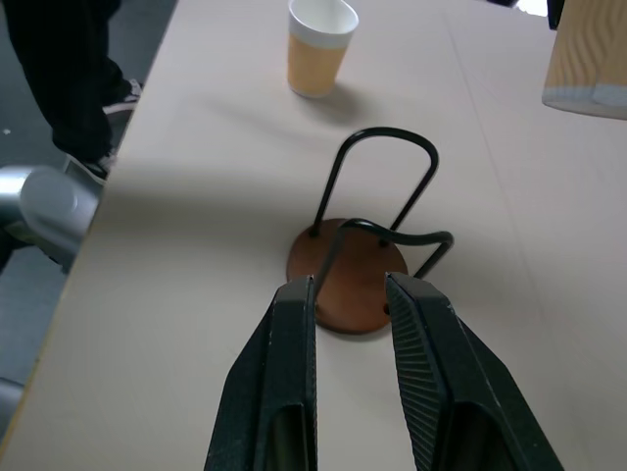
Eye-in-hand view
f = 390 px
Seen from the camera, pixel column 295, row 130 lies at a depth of 0.39 m.
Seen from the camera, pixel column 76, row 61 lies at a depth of 0.90 m.
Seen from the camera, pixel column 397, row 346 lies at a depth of 0.09 m.
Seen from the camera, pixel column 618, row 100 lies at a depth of 0.14 m.
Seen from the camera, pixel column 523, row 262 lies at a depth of 0.37 m.
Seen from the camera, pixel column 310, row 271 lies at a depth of 0.30 m.
